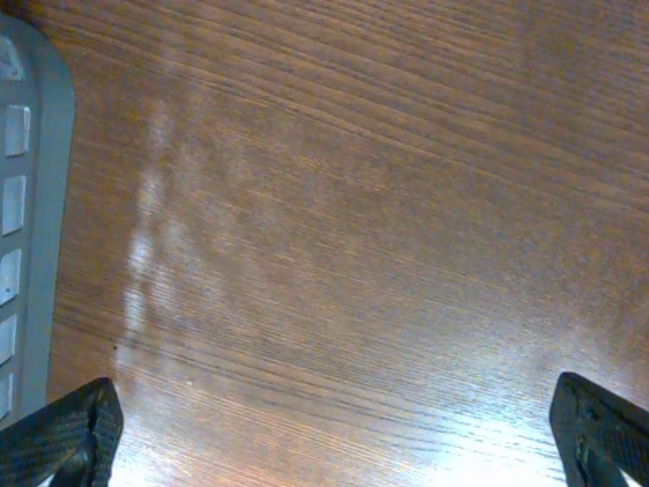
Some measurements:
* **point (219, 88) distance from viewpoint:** 22.7 cm.
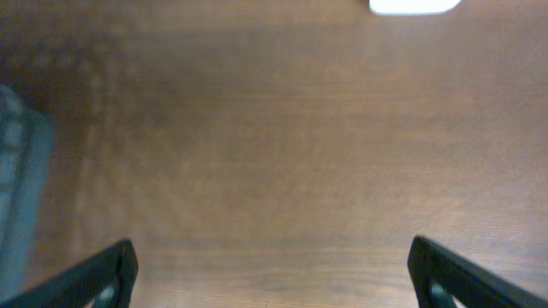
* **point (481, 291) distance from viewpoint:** 6.4 cm.
